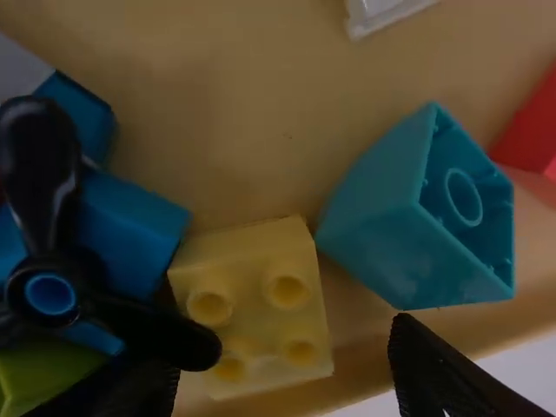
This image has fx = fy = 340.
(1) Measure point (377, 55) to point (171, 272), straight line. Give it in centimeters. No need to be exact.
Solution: 7 cm
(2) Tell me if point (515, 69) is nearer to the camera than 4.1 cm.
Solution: no
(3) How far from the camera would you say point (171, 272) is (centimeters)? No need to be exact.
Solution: 7 cm
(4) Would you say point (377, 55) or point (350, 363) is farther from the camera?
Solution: point (350, 363)
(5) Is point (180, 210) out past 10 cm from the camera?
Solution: no
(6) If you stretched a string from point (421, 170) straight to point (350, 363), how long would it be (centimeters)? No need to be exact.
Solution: 7 cm
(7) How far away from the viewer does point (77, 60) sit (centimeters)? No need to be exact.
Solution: 7 cm
